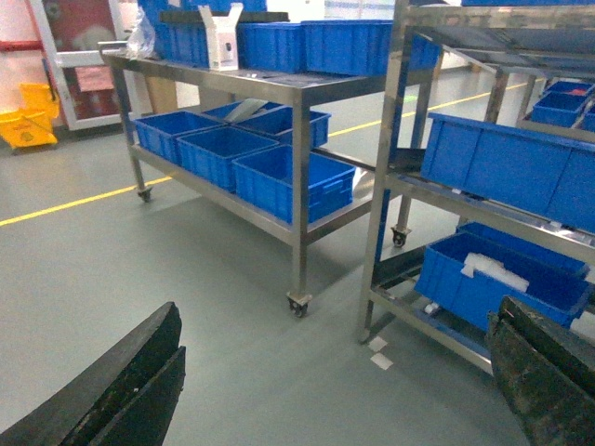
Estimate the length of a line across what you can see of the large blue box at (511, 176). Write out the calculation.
Actual size: about 16.9 cm
Endpoints: (505, 203), (522, 130)
Apparent size = sqrt((522 - 505)^2 + (203 - 130)^2) = 75 px
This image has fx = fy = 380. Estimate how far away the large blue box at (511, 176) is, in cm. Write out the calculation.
Distance from the camera = focal length * actual size / apparent size = 380 * 16.9 / 75 = 85.6 cm
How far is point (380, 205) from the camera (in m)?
1.097
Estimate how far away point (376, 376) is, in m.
1.269
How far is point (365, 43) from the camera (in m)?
1.221
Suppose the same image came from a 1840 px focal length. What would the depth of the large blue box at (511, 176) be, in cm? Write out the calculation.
Distance from the camera = focal length * actual size / apparent size = 1840 * 16.9 / 75 = 414.6 cm
